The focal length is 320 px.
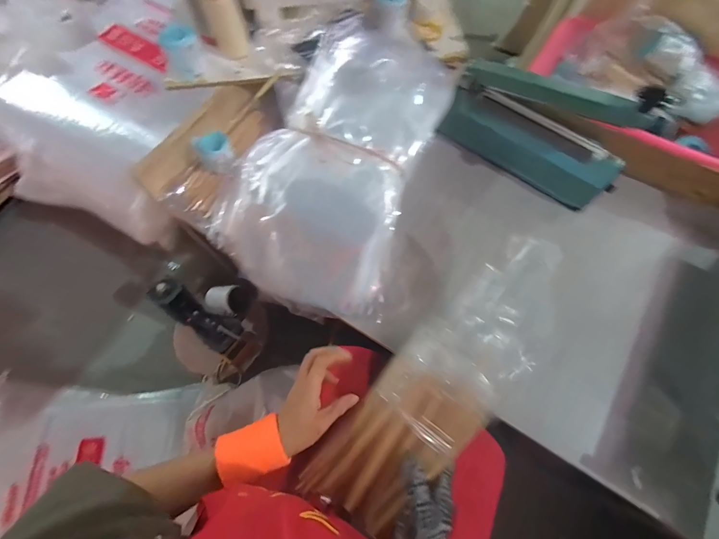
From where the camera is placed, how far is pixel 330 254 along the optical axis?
48.0 centimetres

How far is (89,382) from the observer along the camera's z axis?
896 mm

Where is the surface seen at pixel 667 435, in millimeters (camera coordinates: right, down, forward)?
(402, 216, 416)

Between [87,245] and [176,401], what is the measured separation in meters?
0.610

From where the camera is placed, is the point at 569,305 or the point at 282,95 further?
the point at 282,95

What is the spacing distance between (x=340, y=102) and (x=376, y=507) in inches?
22.84

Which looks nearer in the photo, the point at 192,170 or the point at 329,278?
the point at 329,278

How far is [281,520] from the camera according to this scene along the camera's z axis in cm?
25.9

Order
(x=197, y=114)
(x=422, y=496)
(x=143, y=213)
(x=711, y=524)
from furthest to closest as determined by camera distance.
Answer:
(x=143, y=213), (x=197, y=114), (x=711, y=524), (x=422, y=496)

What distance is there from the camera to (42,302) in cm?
100.6

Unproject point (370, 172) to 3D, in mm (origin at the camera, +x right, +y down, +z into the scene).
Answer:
(16, -146, 474)

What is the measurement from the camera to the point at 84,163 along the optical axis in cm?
69.8

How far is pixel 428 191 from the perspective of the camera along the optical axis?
569 mm

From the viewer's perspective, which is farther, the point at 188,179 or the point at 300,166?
the point at 188,179

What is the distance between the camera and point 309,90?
0.519 m

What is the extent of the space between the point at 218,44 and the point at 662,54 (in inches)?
30.94

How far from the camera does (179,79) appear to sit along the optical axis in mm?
553

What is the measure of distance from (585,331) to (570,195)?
8.90 inches

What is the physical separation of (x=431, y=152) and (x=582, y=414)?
0.467m

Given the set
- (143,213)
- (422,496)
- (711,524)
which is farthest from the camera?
(143,213)

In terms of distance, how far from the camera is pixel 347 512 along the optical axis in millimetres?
397

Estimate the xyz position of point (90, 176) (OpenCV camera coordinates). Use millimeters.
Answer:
(-589, -203, 696)

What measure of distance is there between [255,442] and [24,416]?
1070mm
